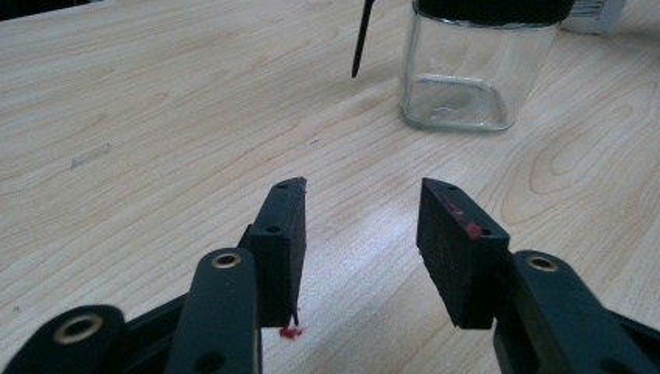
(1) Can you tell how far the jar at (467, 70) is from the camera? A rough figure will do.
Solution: 181 mm
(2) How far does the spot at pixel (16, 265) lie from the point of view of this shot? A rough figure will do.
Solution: 147 mm
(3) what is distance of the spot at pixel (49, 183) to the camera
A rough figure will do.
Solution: 182 mm
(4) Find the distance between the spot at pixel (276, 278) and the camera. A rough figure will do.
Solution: 75 mm
